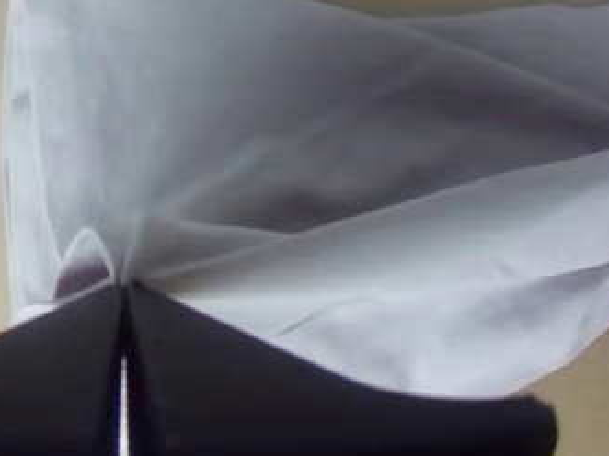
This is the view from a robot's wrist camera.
What's the depth to the spot at pixel (188, 359), in cm? Just the number. Answer: 6.9
What's the depth to the spot at pixel (453, 34), in cm? Just the number. Answer: 33.5
What's the depth to the spot at pixel (219, 219), in cm? Just the number. Answer: 21.9
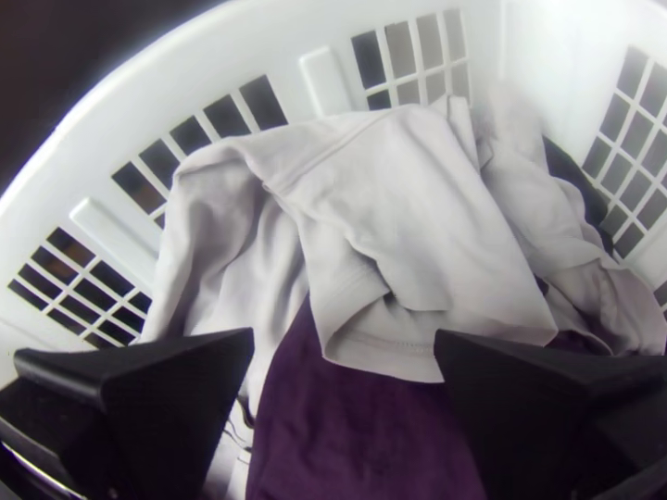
What's the depth to the spot at pixel (354, 120), in cm? Just the number. Answer: 15.9
What's the depth to the grey t-shirt near (410, 221), in cm? Just the number. Answer: 14.4
What's the depth to the spot at pixel (218, 275), in cm? Just the number. Answer: 19.2
